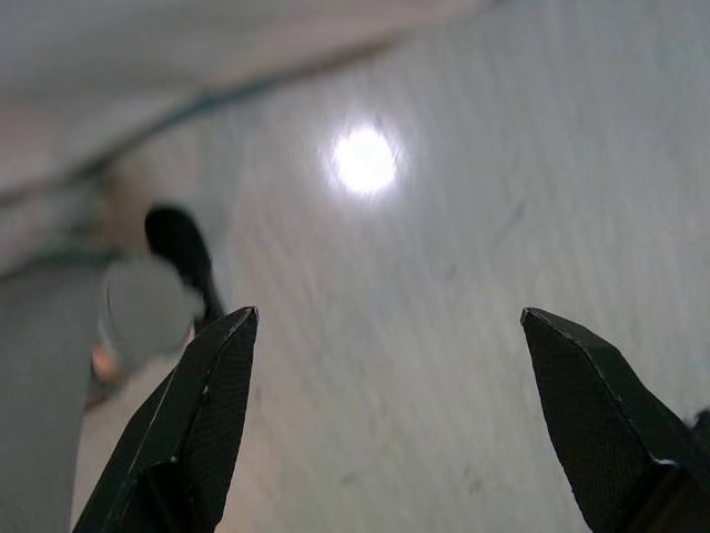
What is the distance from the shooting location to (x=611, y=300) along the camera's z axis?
2.384 ft

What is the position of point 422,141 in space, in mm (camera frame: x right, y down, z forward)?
(94, -170, 637)

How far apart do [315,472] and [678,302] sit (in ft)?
2.175

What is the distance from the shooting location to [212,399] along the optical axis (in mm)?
79

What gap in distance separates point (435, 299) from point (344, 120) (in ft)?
0.971

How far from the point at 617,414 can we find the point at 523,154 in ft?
2.132

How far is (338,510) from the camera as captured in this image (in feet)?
2.445

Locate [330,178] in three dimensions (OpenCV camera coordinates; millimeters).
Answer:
(-37, -116, 629)

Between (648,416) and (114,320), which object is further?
(114,320)

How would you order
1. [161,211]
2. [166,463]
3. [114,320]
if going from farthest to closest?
[161,211], [114,320], [166,463]

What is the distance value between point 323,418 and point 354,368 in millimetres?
94

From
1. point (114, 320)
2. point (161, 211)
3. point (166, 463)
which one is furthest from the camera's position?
point (161, 211)

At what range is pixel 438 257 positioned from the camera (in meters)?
0.675

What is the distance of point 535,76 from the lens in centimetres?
65.3

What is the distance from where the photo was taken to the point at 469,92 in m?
0.639

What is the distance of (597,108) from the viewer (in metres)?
0.673

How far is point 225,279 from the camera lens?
0.636 metres

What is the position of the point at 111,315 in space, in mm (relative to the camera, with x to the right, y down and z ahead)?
(-161, 36, 292)

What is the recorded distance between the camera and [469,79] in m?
0.639

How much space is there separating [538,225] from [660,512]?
0.670 m

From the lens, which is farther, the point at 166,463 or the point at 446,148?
the point at 446,148

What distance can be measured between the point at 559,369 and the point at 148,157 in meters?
0.609
